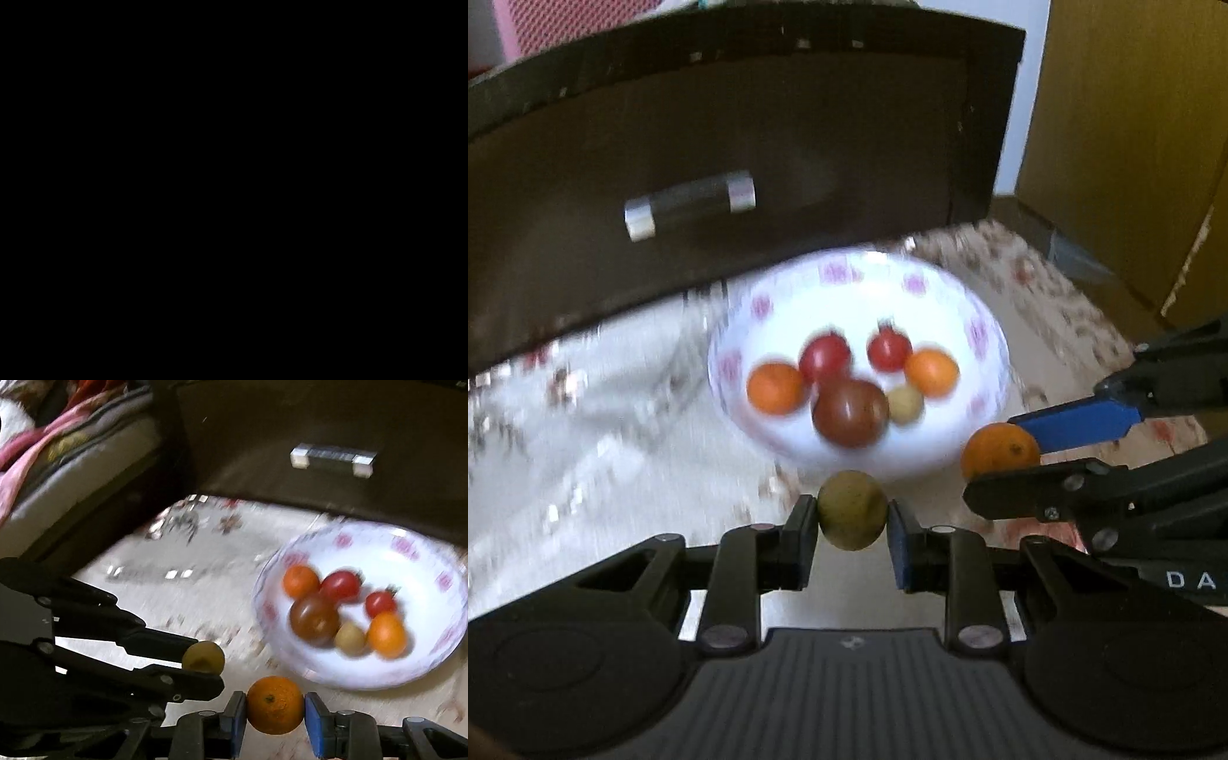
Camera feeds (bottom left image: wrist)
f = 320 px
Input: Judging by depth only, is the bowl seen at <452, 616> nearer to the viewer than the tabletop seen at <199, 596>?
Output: yep
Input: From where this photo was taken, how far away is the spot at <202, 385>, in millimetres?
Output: 359
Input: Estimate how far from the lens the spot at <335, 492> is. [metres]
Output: 0.349
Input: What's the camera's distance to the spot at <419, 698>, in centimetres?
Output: 18.9
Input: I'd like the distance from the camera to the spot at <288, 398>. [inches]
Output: 12.2
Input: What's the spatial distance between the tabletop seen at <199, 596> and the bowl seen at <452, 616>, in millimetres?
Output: 247
